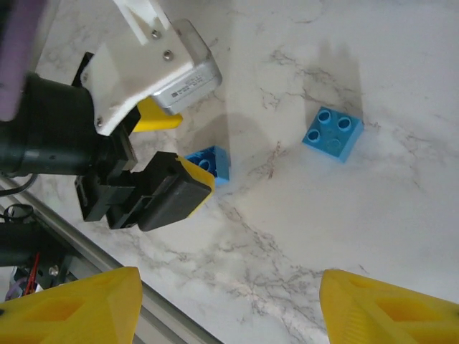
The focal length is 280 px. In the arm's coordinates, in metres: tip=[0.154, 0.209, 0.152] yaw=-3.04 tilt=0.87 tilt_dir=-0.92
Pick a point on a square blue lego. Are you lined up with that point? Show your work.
Square blue lego: pixel (332, 135)
Where the gripper would land if it went straight down: (332, 267)
Error right in the image ~ 0.015 m
Error up in the image ~ 0.093 m
Image right, in the arm's axes = (cos(yaw), sin(yaw)) = (cos(-3.04), sin(-3.04)) = (-0.995, -0.101)
Image up, in the arm's axes = (-sin(yaw), cos(yaw)) = (0.101, -0.995)
Move = error right * image right + error up * image up = 0.015 * (-0.995, -0.101) + 0.093 * (0.101, -0.995) = (-0.006, -0.094) m
New position = tip + move = (0.154, 0.209) + (-0.006, -0.094) = (0.148, 0.115) m
Length of the move = sqrt((-0.006)**2 + (-0.094)**2) = 0.094 m
Lined up (within 0.02 m)? 0.094 >= 0.02, so no
